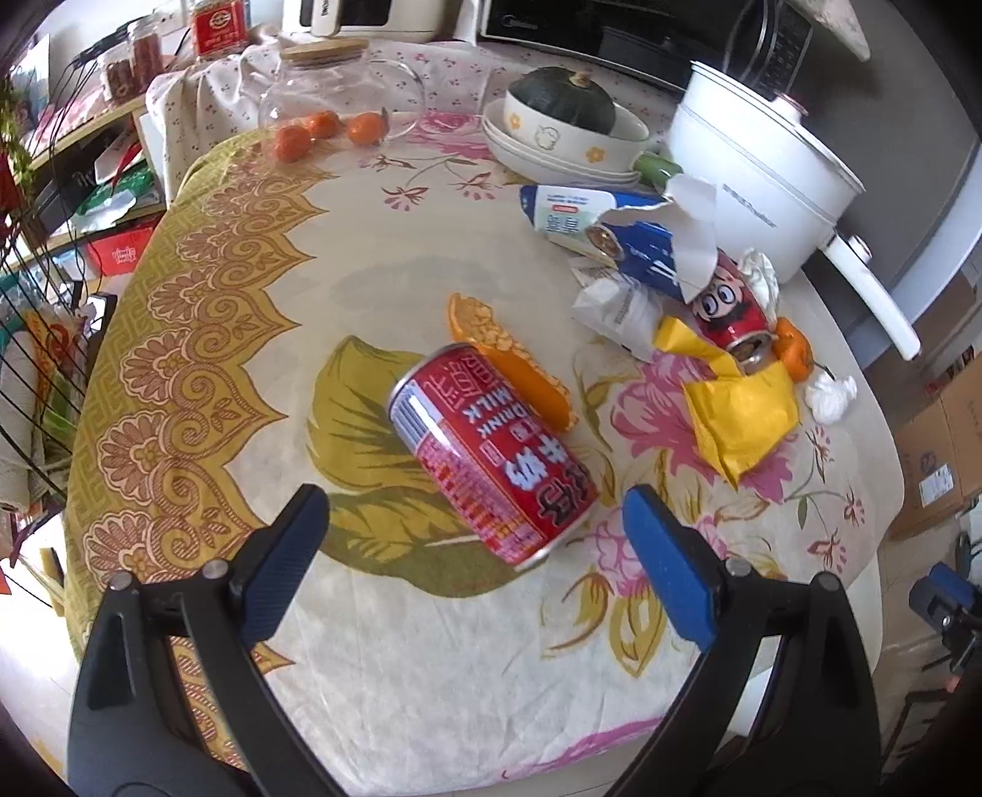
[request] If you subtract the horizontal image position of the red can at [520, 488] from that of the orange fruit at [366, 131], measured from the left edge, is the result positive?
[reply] no
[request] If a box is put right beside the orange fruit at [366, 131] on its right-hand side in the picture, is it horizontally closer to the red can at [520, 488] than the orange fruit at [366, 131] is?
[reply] yes
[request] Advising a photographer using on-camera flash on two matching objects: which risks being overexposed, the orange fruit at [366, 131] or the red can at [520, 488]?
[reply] the red can
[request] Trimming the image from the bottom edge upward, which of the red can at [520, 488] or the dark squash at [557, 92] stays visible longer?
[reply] the dark squash
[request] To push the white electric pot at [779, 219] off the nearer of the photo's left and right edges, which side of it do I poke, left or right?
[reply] left
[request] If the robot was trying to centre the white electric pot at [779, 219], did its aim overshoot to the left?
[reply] yes
